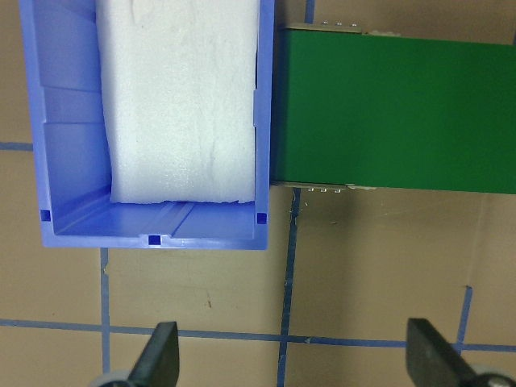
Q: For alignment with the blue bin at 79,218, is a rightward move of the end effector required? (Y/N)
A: N
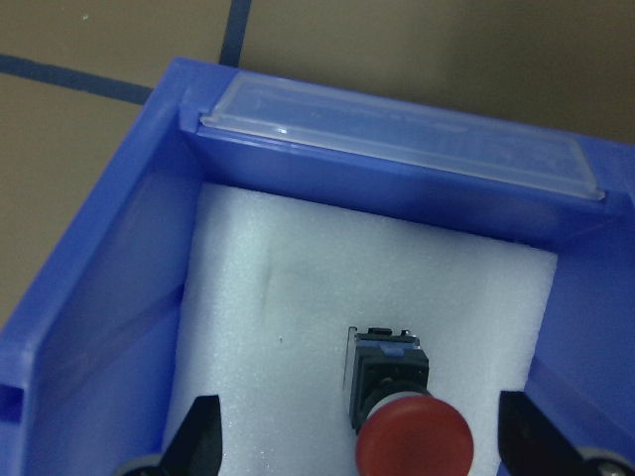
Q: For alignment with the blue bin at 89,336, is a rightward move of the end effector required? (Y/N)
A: N
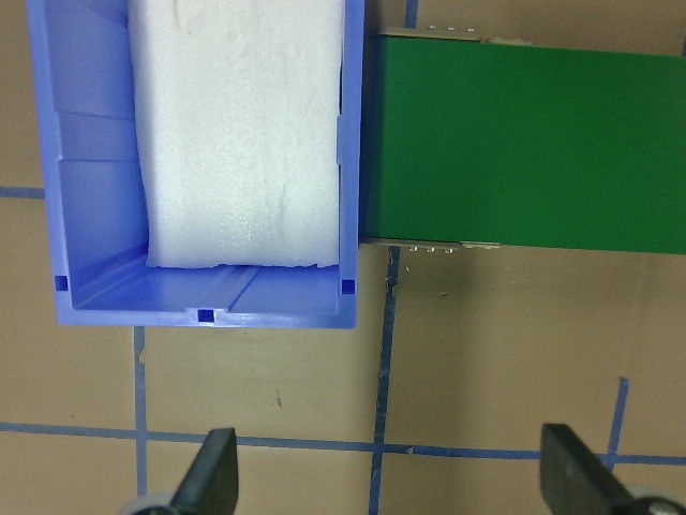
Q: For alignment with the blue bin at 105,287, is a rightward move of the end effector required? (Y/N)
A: N
